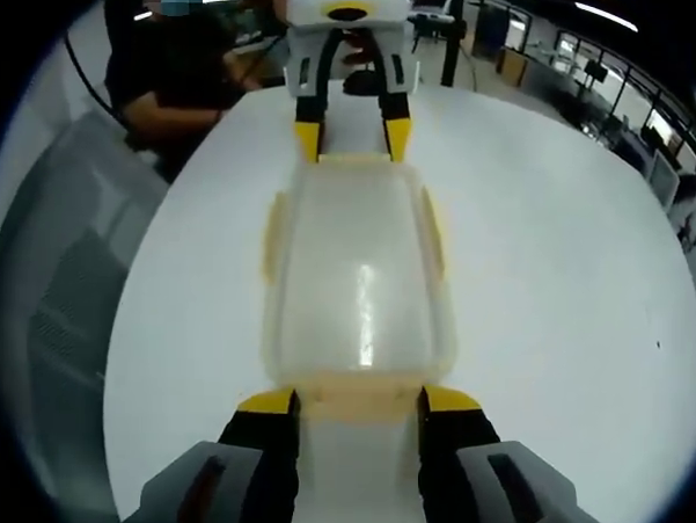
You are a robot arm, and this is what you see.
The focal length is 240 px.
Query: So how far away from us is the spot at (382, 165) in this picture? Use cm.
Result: 20.9
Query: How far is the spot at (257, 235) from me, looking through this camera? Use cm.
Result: 17.7
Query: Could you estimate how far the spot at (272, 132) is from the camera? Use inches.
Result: 10.3
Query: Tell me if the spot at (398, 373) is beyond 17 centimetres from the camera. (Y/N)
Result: N
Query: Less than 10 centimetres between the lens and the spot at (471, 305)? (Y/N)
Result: N
